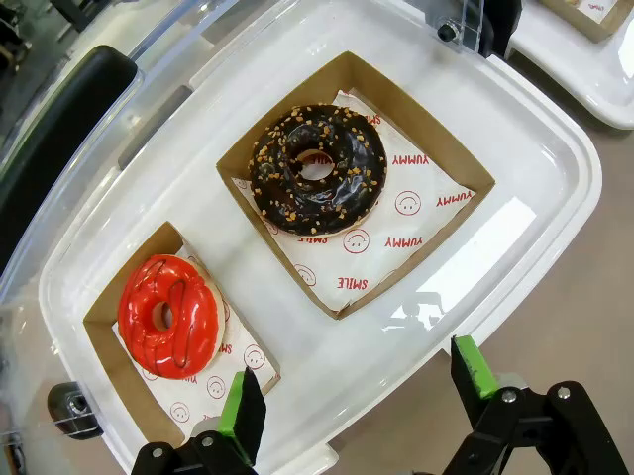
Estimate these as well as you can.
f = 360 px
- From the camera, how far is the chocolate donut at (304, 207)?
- Approx. 22.1 centimeters
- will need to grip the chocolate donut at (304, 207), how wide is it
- Approx. 8.8 centimeters
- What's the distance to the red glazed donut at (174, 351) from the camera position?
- Approx. 23.0 centimeters
